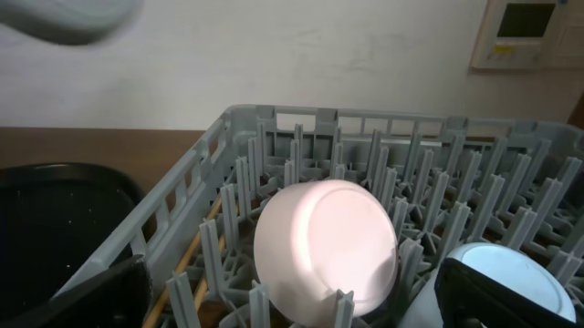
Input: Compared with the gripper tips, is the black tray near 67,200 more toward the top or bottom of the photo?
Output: top
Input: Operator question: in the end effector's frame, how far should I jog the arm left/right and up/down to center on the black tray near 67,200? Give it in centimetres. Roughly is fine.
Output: left by 31 cm, down by 15 cm
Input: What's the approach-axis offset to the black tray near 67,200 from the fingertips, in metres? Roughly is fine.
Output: 0.28 m
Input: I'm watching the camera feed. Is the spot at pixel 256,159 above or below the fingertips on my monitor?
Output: above
